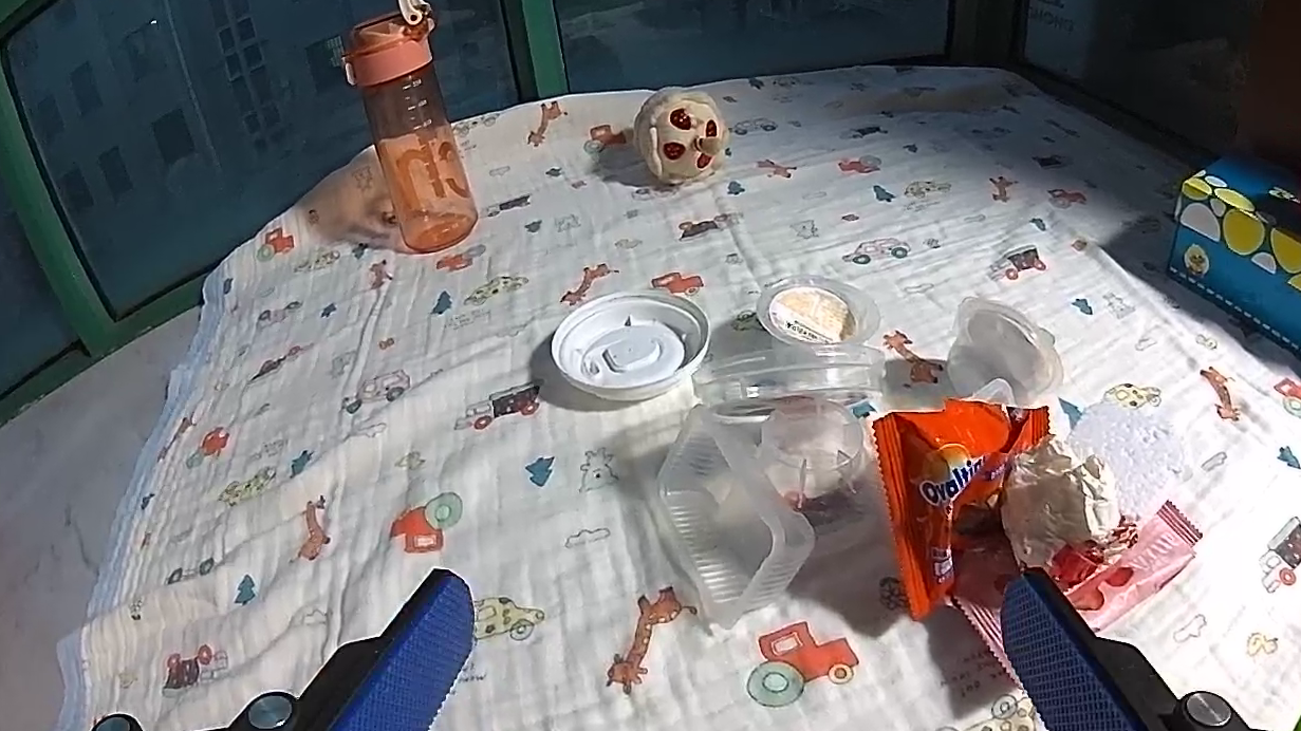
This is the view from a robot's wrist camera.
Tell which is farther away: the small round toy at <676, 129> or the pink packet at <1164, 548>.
the small round toy
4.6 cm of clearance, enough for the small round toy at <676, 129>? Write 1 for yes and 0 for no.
0
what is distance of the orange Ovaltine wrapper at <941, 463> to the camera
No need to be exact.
around 0.22 m
